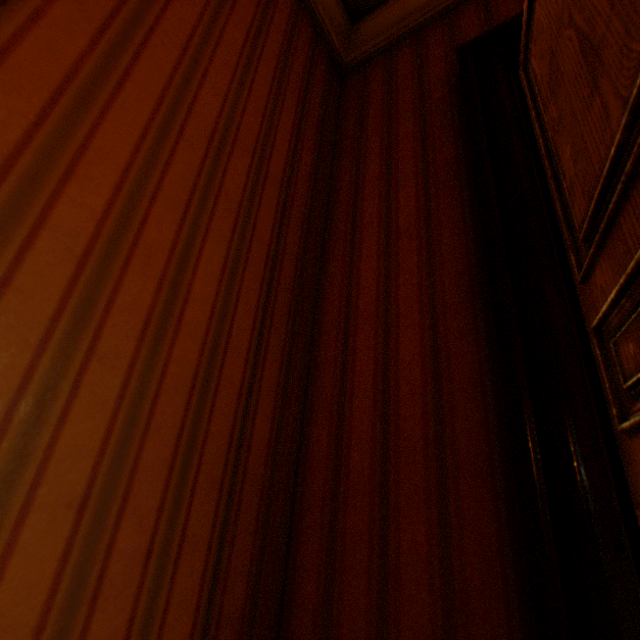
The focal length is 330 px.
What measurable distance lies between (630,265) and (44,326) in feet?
3.39

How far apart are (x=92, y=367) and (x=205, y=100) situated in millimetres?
869

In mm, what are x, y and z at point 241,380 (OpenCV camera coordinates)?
(-232, 178, 966)

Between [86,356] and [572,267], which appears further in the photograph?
[572,267]

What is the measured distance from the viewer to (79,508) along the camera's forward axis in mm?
591

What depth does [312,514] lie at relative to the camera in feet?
3.32

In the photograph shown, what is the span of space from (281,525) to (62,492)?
0.64 metres

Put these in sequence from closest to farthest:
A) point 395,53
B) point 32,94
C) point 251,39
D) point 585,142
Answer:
point 32,94 < point 585,142 < point 251,39 < point 395,53

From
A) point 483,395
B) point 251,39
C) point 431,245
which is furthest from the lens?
point 251,39

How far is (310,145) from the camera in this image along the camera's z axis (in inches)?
61.8

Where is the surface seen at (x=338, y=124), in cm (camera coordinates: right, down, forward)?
(11, -111, 186)

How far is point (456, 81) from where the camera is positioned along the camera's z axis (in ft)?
4.83

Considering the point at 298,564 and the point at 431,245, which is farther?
the point at 431,245

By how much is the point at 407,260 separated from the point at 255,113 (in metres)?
0.79

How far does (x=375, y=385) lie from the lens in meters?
1.08

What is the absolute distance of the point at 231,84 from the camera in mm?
1141

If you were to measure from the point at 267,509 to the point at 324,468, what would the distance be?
21 cm

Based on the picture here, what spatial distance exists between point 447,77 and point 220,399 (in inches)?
67.4

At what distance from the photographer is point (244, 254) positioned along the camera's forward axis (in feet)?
3.49

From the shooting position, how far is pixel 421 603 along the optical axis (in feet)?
2.56

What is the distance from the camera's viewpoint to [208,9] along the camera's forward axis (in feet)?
3.62

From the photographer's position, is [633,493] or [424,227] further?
[424,227]

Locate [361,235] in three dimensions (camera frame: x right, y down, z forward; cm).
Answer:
(18, -36, 140)
